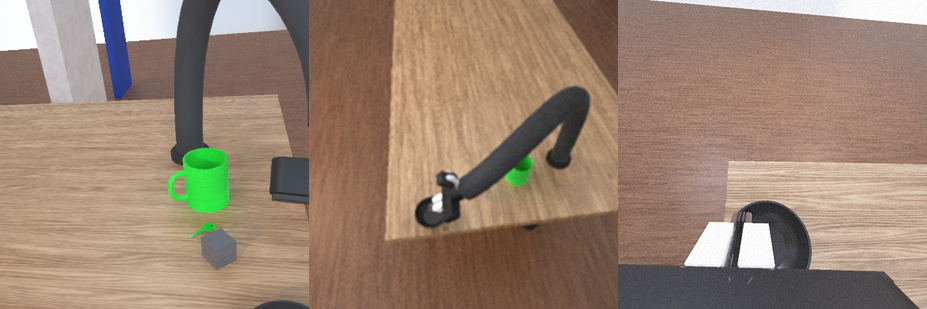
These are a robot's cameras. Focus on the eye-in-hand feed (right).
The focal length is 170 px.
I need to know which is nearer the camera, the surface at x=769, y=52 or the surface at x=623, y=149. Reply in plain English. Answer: Comparing the surface at x=769, y=52 with the surface at x=623, y=149, the nearer to the camera is the surface at x=623, y=149.
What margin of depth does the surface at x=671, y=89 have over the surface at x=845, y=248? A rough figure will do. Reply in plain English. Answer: Depth-wise, the surface at x=671, y=89 exceeds the surface at x=845, y=248 by 117 cm.
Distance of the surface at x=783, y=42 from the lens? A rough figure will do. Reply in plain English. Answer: The depth of the surface at x=783, y=42 is 246 cm.
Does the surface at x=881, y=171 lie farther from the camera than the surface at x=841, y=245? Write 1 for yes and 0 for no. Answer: 1
